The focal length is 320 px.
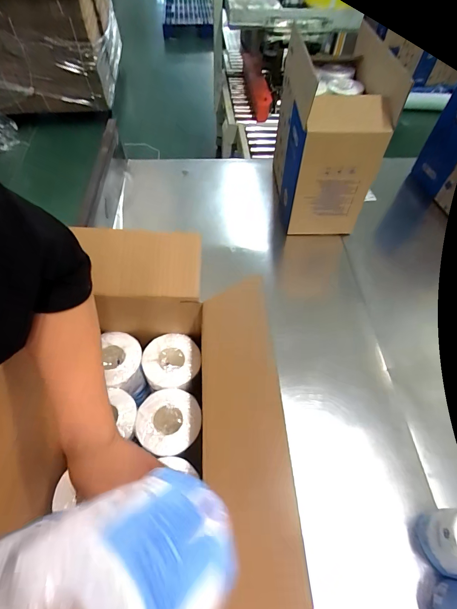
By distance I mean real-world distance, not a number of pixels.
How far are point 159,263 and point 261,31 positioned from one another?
2025 mm

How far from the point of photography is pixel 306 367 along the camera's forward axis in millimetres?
774

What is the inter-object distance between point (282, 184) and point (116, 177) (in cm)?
67.0

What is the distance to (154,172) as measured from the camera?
1.24 m

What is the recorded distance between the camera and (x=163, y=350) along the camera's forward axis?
1.752 feet

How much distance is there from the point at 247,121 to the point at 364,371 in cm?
195.1

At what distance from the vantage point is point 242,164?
1.25 meters

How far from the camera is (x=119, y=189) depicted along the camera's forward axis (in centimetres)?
126.2

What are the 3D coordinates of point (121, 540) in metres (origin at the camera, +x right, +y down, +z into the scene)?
(-0.055, 0.121, 0.162)

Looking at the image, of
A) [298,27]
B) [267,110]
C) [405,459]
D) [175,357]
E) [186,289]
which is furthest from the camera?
[267,110]

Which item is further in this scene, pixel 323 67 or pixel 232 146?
pixel 232 146

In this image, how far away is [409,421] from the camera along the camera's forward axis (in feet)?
2.26

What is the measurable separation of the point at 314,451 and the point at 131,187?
43.07 inches

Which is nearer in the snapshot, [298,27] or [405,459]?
[405,459]

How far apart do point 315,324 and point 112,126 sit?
36.52 inches

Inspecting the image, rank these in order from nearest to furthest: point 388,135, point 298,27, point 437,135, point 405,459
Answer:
point 405,459 → point 388,135 → point 437,135 → point 298,27

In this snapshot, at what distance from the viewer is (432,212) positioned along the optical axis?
119.6 cm

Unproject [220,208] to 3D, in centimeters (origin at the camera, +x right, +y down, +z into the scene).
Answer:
(-2.8, -34.4, 113.4)

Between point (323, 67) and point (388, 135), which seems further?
point (323, 67)

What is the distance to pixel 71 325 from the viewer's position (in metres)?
0.32

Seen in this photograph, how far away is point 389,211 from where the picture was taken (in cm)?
136.7

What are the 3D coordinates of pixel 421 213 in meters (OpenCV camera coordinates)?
(0.755, -0.356, 1.237)

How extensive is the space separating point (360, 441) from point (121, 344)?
0.55 meters
